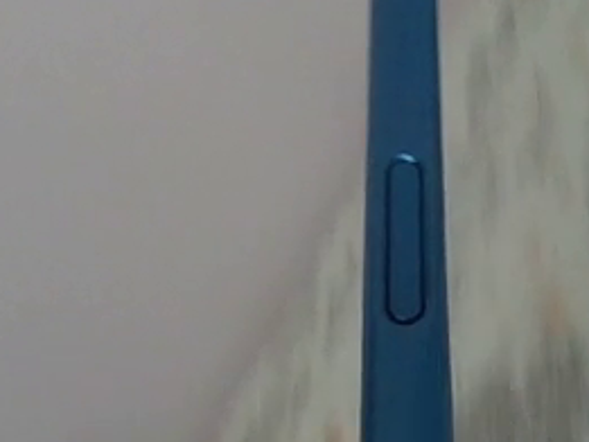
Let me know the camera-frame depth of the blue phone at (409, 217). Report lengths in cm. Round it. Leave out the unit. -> 9
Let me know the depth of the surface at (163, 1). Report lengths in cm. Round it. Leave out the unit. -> 47
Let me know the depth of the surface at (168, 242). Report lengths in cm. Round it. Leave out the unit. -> 55
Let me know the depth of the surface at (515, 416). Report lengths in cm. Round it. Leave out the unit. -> 38
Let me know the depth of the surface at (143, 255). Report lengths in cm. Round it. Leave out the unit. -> 55
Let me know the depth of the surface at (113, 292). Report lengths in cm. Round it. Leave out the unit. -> 56
